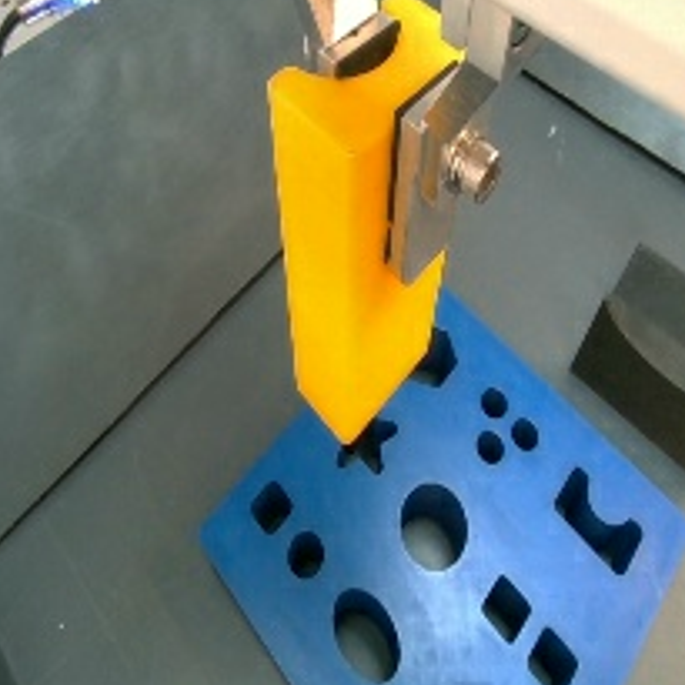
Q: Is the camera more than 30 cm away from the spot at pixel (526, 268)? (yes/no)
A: yes
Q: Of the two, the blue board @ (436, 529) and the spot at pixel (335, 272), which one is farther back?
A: For the blue board @ (436, 529) versus the spot at pixel (335, 272), the deeper object is the blue board @ (436, 529).
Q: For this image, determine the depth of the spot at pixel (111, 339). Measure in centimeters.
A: Relative to the camera, the spot at pixel (111, 339) sits at a depth of 46.0 cm.
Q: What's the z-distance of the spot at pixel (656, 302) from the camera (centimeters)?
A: Looking through the camera, the spot at pixel (656, 302) is about 44.7 cm away.
